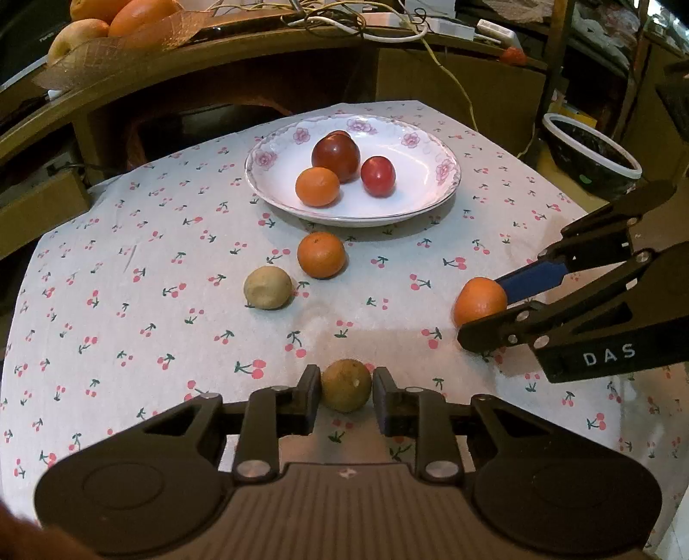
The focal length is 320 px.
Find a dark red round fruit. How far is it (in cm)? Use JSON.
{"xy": [379, 175], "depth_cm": 24.3}
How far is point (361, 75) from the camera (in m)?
0.41
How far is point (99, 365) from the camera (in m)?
0.16
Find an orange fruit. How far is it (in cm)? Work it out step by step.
Location: (321, 255)
Edge pixels: (299, 262), (343, 247)
Span in pixels = sqrt((343 - 299)^2 + (262 - 247)^2) = 46 px
Physical span ≈ 3.0 cm
Depth = focal length * physical span / span in pixels = 320 * 3.0 / 46 = 20.9 cm
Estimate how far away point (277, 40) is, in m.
0.28
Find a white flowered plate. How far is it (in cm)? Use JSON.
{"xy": [426, 168], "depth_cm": 27.5}
